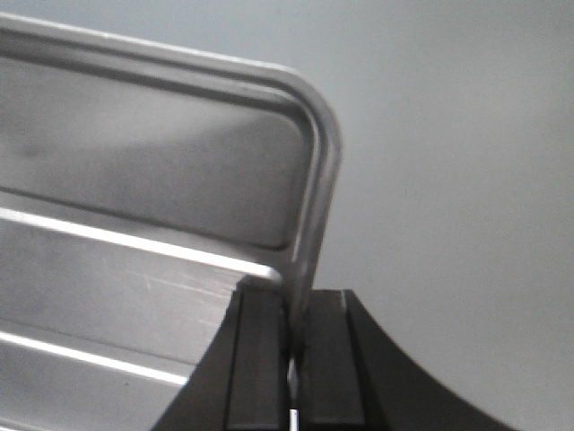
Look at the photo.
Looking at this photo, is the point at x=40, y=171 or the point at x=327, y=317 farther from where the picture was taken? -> The point at x=40, y=171.
